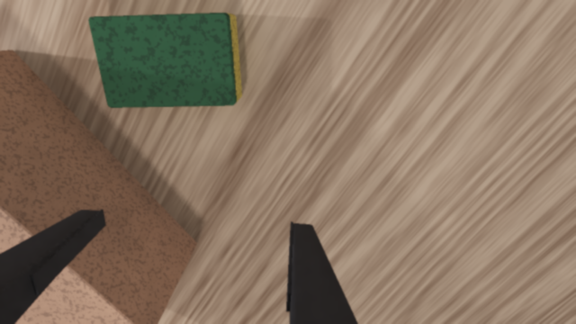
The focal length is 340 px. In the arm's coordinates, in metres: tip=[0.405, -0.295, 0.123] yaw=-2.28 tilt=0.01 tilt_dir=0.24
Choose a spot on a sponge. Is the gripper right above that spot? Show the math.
Sponge: pixel (168, 59)
Where the gripper would land: (259, 108)
Offset right in the picture ≈ -0.055 m
Offset up in the picture ≈ 0.035 m
Picture right, in the arm's axes = (cos(yaw), sin(yaw)) = (cos(-2.28), sin(-2.28)) = (-0.651, -0.759)
Picture up, in the arm's axes = (-sin(yaw), cos(yaw)) = (0.759, -0.651)
Move = offset right × picture right + offset up × picture up = -0.055 × (-0.651, -0.759) + 0.035 × (0.759, -0.651) = (0.062, 0.019) m
Target = tip + move = (0.405, -0.295) + (0.062, 0.019) = (0.467, -0.276) m
Length of the move = √(0.062² + 0.019²) = 0.065 m
Lined up (within 0.02 m)? 0.065 ≥ 0.02, so no
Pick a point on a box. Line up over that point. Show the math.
Box: pixel (67, 182)
Where the gripper would land: (259, 108)
Offset right in the picture ≈ -0.117 m
Offset up in the picture ≈ -0.044 m
Picture right, in the arm's axes = (cos(yaw), sin(yaw)) = (cos(-2.28), sin(-2.28)) = (-0.651, -0.759)
Picture up, in the arm's axes = (-sin(yaw), cos(yaw)) = (0.759, -0.651)
Move = offset right × picture right + offset up × picture up = -0.117 × (-0.651, -0.759) + (-0.044) × (0.759, -0.651) = (0.043, 0.117) m
Target = tip + move = (0.405, -0.295) + (0.043, 0.117) = (0.448, -0.178) m
Length of the move = √(0.043² + 0.117²) = 0.125 m
Already lined up (within 0.02 m)? 0.125 ≥ 0.02, so no
